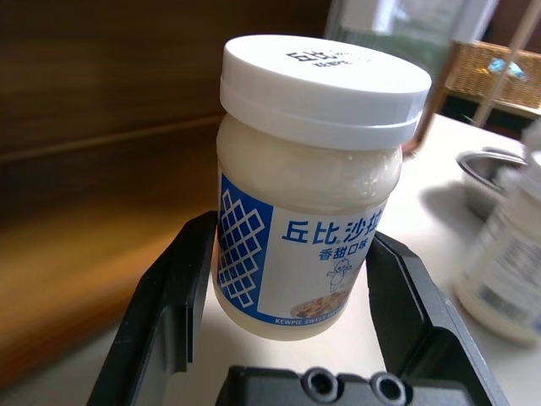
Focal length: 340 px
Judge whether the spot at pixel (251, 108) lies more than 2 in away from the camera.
yes
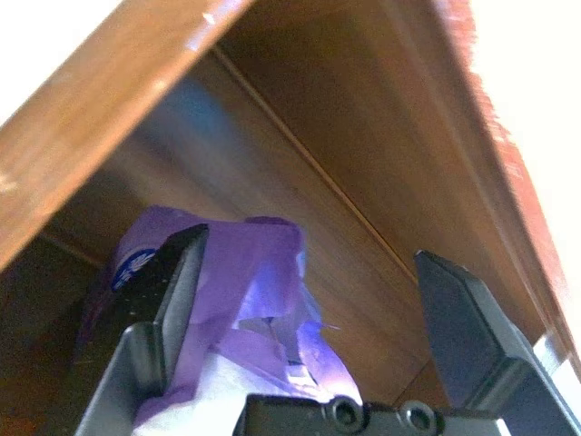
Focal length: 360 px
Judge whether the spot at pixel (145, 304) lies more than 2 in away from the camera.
yes
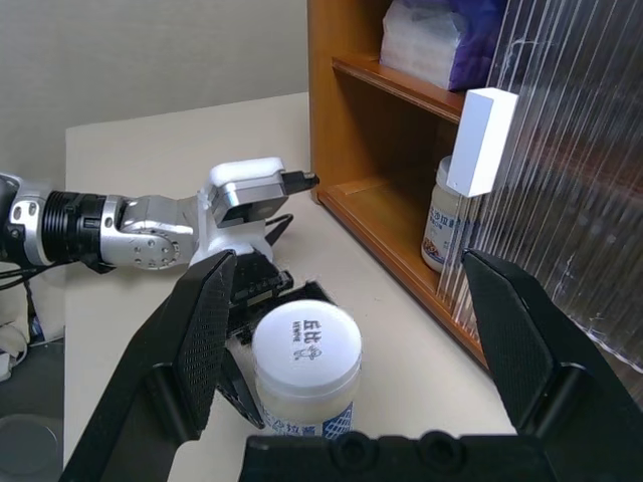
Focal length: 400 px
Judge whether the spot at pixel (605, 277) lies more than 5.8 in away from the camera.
yes
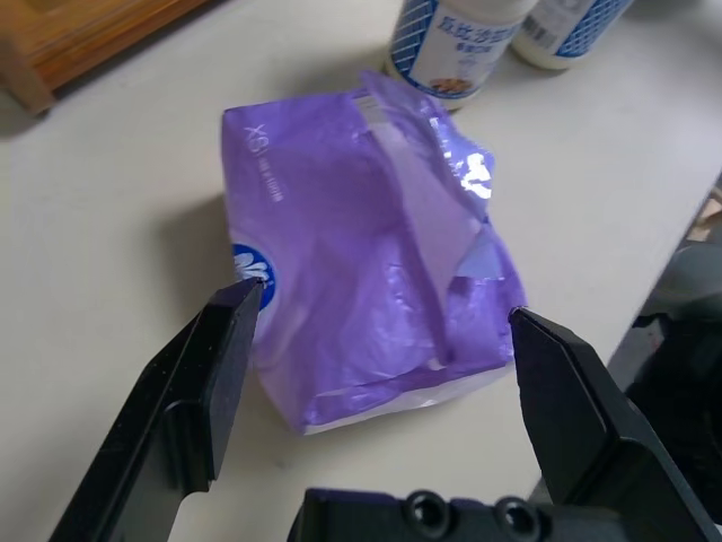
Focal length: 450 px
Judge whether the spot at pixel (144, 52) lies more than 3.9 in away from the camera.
yes
